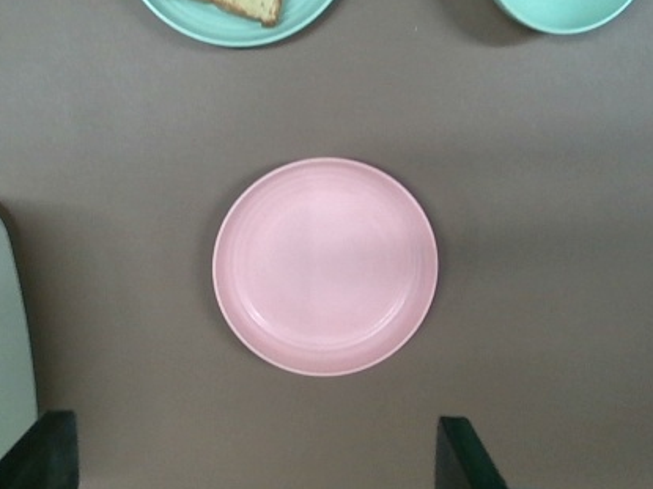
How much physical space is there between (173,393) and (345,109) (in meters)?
0.309

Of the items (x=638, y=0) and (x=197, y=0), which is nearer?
(x=197, y=0)

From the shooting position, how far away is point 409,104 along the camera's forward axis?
534 mm

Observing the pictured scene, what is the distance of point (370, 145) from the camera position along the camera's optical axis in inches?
21.24

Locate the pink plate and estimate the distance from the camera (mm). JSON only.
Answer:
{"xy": [323, 264], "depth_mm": 557}

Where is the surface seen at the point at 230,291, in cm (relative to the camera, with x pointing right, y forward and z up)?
(-8.6, 54.5, -4.2)

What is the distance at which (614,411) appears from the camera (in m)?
0.612

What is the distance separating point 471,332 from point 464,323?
0.011 metres

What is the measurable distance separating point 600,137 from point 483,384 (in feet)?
0.828

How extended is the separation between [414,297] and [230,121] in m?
0.228

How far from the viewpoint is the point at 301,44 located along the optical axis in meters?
0.516

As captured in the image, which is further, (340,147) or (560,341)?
(560,341)

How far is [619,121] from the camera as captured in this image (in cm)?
55.1

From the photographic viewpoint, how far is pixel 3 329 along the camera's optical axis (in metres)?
0.486

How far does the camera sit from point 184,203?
1.767 feet

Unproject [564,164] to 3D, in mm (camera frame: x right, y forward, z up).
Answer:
(213, 556, 73)

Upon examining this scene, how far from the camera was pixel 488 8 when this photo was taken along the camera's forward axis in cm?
52.1

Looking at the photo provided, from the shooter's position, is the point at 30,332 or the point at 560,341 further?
the point at 560,341
